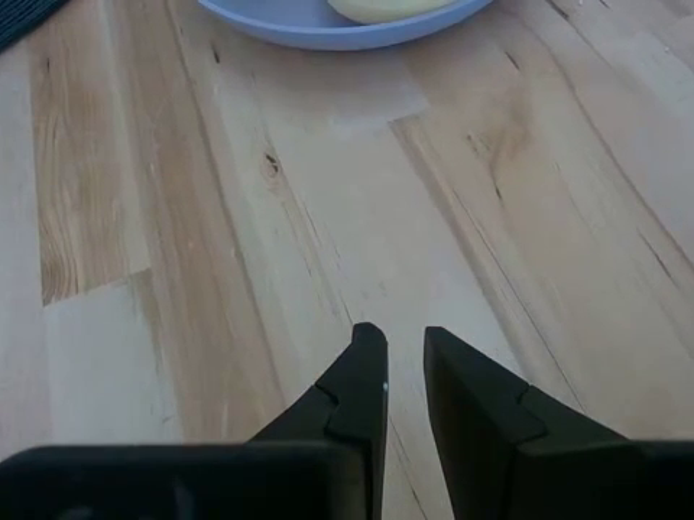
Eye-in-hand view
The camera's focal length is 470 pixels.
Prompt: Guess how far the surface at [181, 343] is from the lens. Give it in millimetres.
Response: 166 mm

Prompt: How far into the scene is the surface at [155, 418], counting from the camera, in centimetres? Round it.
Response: 16 cm

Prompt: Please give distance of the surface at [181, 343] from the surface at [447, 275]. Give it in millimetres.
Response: 97 mm

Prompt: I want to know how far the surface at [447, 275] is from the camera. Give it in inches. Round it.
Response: 7 in

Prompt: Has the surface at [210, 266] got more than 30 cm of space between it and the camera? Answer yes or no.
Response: no

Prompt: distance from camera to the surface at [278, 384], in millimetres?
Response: 155 mm

